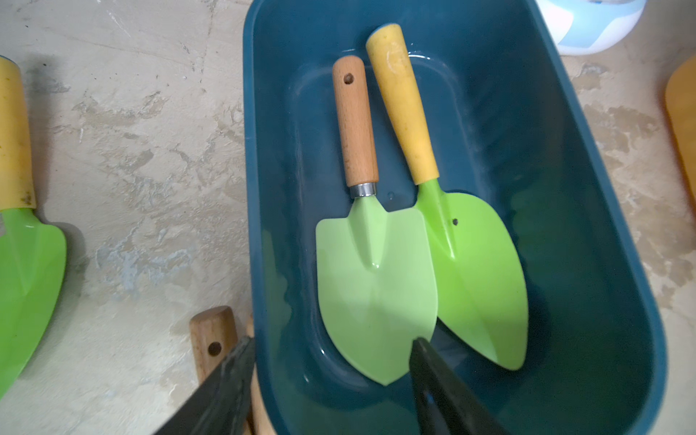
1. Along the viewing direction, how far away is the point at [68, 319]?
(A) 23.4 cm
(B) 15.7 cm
(B) 15.7 cm
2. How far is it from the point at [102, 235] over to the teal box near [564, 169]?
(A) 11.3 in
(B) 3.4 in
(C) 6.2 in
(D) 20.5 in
(A) 11.3 in
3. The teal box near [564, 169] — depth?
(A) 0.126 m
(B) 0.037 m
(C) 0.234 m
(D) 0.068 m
(A) 0.126 m
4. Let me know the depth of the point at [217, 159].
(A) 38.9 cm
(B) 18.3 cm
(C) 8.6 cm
(B) 18.3 cm
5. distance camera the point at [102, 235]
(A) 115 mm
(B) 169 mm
(B) 169 mm
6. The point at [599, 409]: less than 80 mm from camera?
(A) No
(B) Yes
(A) No
